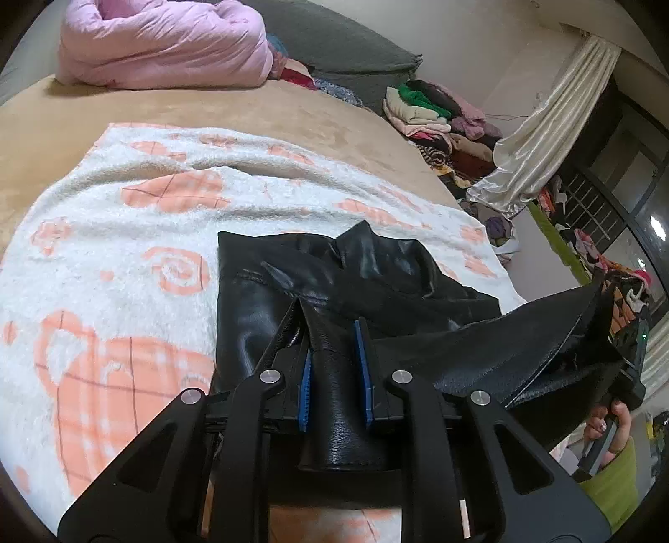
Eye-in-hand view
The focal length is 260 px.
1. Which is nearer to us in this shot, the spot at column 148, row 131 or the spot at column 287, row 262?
the spot at column 287, row 262
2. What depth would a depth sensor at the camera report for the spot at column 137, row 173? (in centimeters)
25.0 cm
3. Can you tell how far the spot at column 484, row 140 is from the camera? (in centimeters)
138.3 cm
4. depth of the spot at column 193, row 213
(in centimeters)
27.5 cm
